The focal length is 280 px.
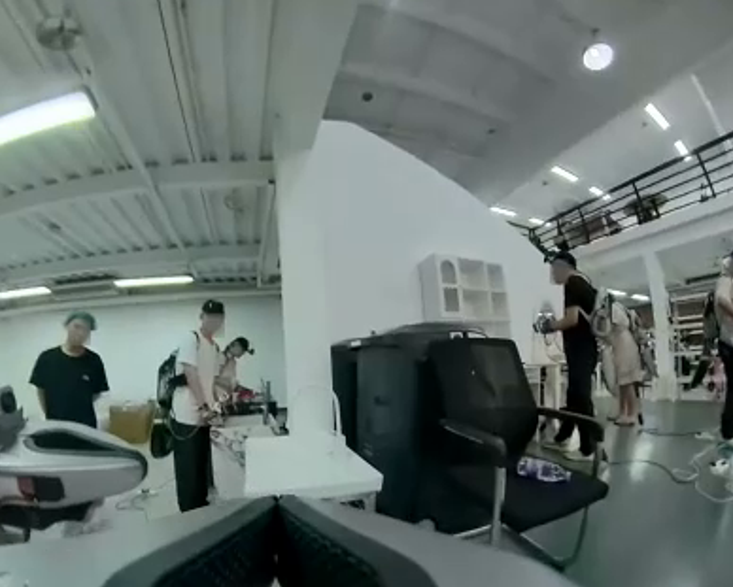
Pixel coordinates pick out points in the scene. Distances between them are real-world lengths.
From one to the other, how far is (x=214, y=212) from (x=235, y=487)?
2793 mm

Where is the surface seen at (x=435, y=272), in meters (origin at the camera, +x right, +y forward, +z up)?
(0.684, 2.980, 0.213)

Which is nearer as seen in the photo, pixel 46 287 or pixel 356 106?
pixel 46 287

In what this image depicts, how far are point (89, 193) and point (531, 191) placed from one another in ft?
27.811

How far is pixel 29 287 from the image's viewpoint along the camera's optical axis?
2.679 meters

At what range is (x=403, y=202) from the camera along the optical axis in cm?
329.9

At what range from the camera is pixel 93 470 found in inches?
3.87

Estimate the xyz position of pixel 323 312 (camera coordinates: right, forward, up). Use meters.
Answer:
(-0.249, 1.709, -0.108)

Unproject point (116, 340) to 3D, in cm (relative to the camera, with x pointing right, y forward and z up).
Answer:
(-403.4, 349.3, -59.2)

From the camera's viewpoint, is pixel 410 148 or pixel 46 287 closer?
pixel 46 287

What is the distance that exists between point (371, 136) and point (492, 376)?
3.115 meters

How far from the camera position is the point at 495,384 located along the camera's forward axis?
1.247 meters

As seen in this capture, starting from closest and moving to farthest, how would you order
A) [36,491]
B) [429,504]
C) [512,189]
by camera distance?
[36,491] < [429,504] < [512,189]

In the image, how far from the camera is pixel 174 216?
9.115ft

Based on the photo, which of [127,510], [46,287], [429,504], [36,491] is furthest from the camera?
[46,287]

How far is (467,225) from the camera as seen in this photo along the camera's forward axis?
361.5 centimetres

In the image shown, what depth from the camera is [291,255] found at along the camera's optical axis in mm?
1759

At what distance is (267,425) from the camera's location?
1.710 m

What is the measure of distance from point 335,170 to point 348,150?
37.4cm

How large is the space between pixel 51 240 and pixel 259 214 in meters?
2.810

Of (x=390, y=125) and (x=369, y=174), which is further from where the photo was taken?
(x=390, y=125)

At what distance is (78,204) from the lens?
2.042 metres

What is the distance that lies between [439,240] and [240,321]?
10.171ft
